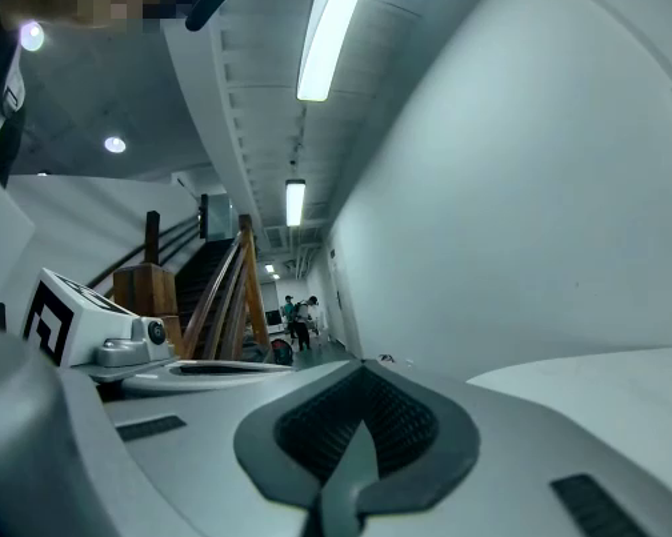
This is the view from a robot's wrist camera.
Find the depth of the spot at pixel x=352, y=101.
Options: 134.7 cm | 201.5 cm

134.7 cm

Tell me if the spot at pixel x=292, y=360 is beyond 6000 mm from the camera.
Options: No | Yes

No

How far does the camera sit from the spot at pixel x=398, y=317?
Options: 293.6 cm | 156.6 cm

156.6 cm

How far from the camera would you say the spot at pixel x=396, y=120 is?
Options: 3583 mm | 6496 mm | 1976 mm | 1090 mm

1090 mm

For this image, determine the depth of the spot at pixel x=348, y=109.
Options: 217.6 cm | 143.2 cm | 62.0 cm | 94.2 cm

143.2 cm

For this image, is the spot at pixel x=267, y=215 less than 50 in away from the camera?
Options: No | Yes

No

